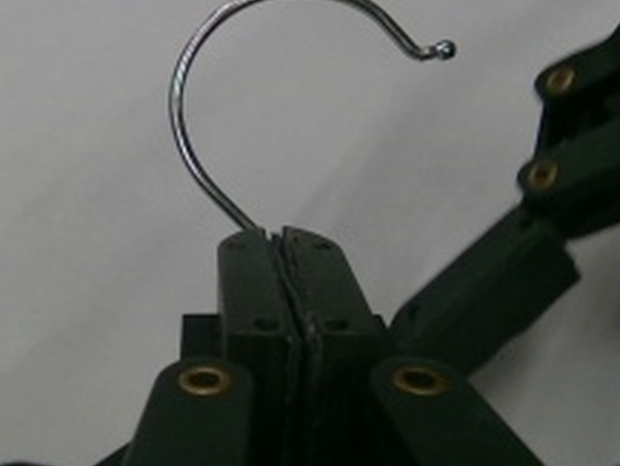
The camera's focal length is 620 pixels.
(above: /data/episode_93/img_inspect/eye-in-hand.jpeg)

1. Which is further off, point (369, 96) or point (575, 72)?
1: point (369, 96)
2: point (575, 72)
1
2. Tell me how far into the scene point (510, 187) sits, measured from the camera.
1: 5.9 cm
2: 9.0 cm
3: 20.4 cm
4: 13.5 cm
3
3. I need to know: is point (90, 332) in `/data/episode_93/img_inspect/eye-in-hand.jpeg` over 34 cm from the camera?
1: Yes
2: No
2
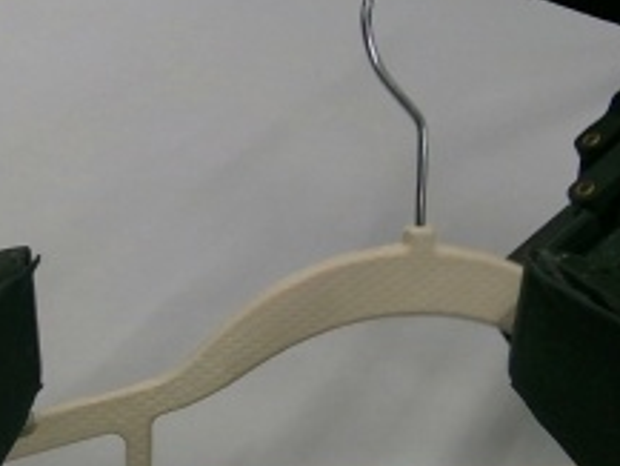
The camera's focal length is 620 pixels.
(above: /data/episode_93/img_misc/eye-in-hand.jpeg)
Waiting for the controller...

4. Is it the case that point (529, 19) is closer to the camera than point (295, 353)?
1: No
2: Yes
1
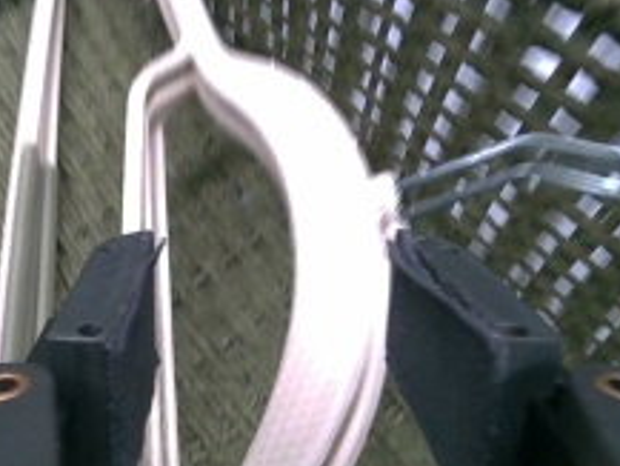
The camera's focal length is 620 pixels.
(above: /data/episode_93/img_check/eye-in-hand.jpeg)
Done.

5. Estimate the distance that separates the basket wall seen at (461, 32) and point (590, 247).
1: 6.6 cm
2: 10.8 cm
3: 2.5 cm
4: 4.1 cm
1
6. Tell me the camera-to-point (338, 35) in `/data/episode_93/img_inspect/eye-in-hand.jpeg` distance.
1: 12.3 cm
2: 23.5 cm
2
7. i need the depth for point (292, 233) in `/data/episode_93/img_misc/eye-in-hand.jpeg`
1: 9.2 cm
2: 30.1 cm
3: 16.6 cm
2
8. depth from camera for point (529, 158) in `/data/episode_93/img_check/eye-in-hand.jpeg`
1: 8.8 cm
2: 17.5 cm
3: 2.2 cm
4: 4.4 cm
2
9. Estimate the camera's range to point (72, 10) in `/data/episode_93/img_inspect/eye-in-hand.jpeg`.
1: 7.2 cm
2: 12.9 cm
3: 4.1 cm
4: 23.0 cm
4
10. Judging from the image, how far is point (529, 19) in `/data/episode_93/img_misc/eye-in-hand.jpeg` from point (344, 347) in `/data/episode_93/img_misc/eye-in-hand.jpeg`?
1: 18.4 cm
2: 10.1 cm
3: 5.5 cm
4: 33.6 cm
4
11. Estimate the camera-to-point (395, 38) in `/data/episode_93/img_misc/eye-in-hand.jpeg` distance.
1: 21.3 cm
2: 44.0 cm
2
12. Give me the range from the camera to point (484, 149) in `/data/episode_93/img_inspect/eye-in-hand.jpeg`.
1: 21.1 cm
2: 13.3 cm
1
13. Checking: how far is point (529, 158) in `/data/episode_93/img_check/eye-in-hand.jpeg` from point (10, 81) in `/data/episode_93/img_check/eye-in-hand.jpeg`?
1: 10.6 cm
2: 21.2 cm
2
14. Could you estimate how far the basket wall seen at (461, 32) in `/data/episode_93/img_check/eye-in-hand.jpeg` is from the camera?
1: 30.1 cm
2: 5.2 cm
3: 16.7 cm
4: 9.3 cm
3
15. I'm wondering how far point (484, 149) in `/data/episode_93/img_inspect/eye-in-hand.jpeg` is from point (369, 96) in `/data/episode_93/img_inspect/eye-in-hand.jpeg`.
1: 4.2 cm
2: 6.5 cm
1
